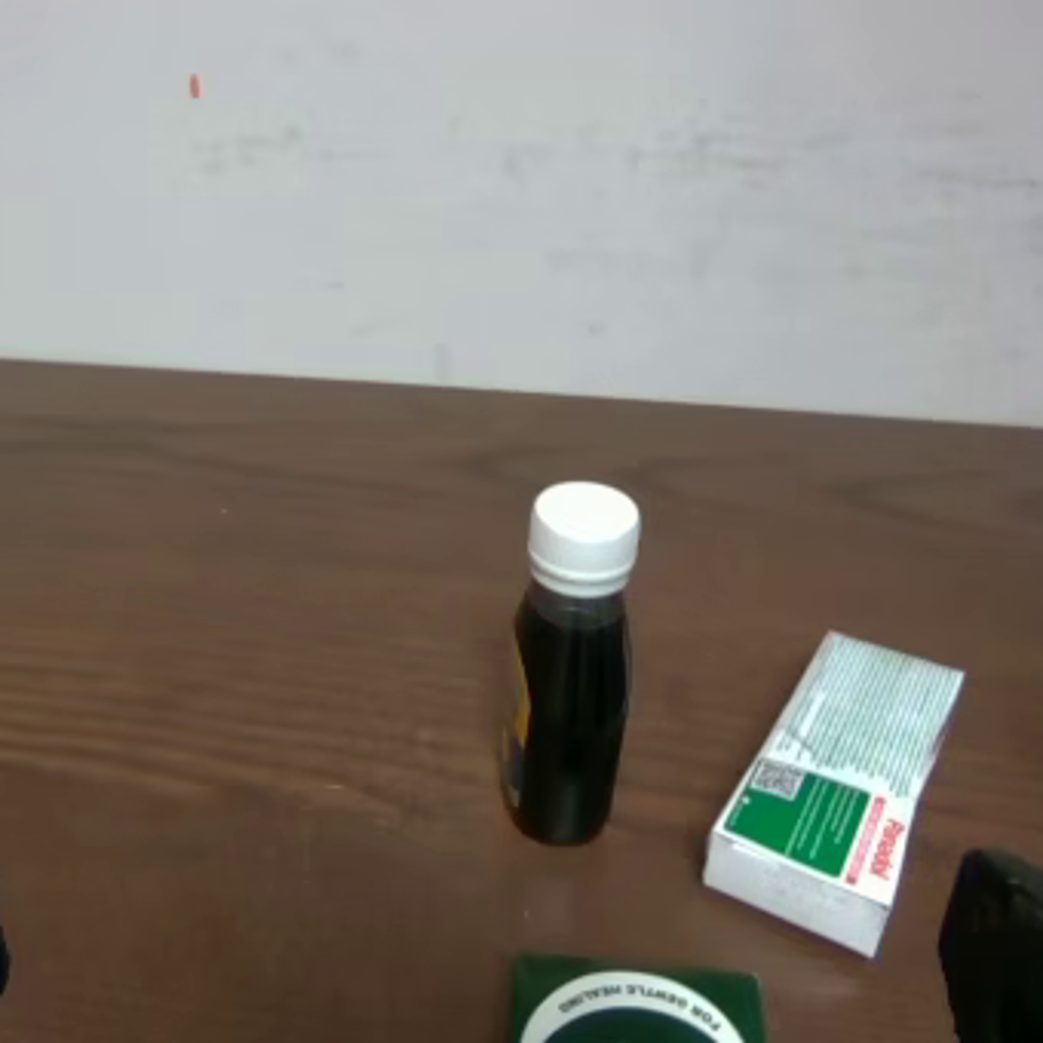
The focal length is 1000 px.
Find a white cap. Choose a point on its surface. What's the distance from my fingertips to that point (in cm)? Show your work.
Where the fingertips would meet: at (439, 907), depth ≈ 9.5 cm
White cap: at (581, 516), depth ≈ 26.7 cm
Ahead = object depth − fingertip depth = 26.7 − 9.5 = 17.2 cm
Right of the fingertips ≈ 3.6 cm
Down from the fingertips ≈ -4.4 cm
Distance = √(ahead² + right² + down²) = √(17.2² + 3.6² + (-4.4)²) = 18.1 cm
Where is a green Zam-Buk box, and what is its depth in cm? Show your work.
Pixel: (630, 1032)
Edges: (510, 1030), (762, 1030)
Apparent span = 762 − 510 = 252 px
Actual span ≈ 6.1 cm
Depth = focal length × actual span ÷ apparent span = 1000 × 6.1 ÷ 252 = 24.2 cm
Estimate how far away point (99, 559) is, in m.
0.446
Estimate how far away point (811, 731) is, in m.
0.320
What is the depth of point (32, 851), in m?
0.307
